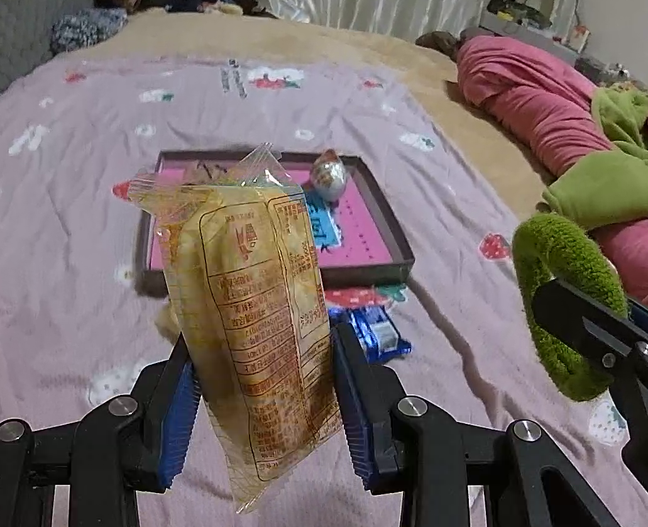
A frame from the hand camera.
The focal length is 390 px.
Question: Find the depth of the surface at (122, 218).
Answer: 43.6 centimetres

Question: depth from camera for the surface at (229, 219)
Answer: 8.9 centimetres

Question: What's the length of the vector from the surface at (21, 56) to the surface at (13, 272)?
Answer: 85.2 centimetres

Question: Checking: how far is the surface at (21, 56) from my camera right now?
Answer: 71.5 centimetres

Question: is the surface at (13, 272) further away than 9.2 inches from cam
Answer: yes

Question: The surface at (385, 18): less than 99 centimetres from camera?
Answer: no

